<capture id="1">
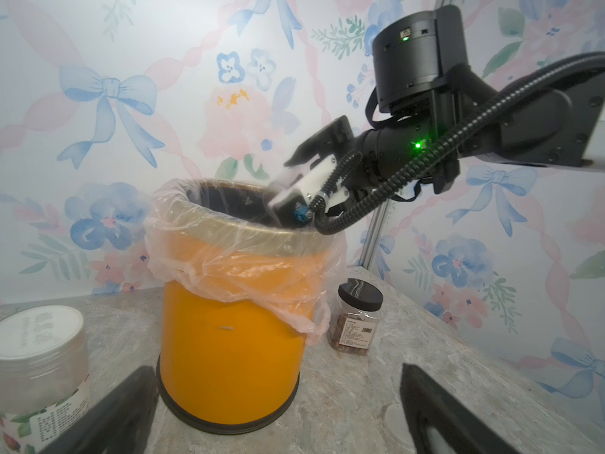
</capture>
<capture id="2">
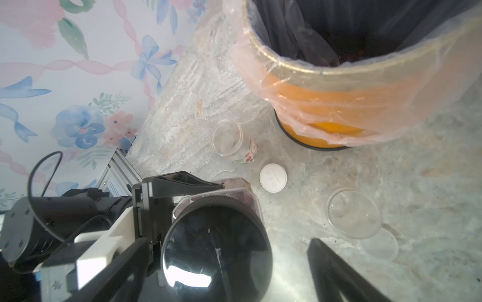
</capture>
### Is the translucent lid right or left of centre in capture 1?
left

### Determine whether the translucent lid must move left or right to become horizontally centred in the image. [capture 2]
left

